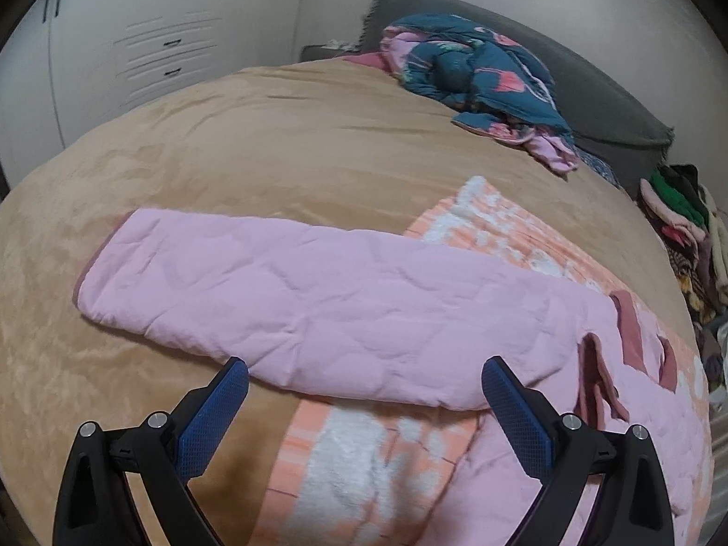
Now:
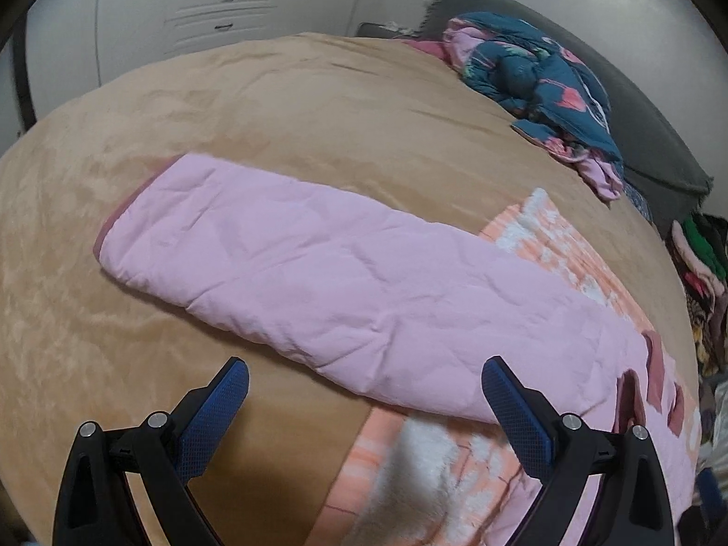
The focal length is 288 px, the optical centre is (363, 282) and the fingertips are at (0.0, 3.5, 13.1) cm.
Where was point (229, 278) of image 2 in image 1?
[171, 306]
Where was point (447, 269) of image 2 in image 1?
[358, 270]
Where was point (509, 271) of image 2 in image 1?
[426, 261]
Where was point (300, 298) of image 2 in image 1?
[223, 314]
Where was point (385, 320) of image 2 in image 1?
[299, 322]
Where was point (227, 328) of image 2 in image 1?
[175, 346]
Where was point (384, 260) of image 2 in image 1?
[297, 272]
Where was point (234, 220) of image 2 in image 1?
[175, 259]
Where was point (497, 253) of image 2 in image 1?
[417, 246]
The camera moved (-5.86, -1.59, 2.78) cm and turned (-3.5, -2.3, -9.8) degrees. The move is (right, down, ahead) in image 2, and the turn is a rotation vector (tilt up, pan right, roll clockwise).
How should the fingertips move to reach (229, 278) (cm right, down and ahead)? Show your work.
In image 1: (171, 306)
Lens distortion: too large to triangulate
Depth by eye: about 17.1 cm
Right of the camera: about -8.6 cm
Down from the camera: about -0.3 cm
Offset = (right, down, depth) - fingertips = (-8.6, -0.3, 17.1) - (0.0, 3.5, 13.1) = (-8.6, -3.8, 4.0) cm
Is that point where the fingertips would close? no
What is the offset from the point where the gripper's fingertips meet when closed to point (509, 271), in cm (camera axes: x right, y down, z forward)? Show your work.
In image 1: (426, 261)
Lens distortion: too large to triangulate
Depth by eye: about 24.1 cm
Right of the camera: about 13.5 cm
Down from the camera: about -1.0 cm
Offset = (right, down, depth) - fingertips = (13.5, -1.0, 24.1) - (0.0, 3.5, 13.1) = (13.5, -4.5, 11.0) cm
Is that point where the fingertips would close? no
